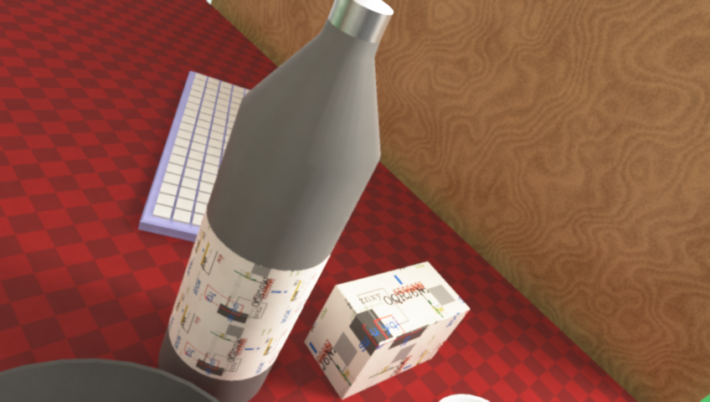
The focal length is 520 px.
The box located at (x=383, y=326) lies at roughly 0.429 m from the camera.
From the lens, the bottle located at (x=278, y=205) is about 0.290 m away.
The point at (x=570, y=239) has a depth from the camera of 0.673 m.
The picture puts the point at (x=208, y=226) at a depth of 0.325 m.
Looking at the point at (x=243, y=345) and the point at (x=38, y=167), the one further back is the point at (x=38, y=167).
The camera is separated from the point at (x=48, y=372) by 0.330 m.
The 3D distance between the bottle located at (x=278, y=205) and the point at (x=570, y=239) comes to 0.501 m.
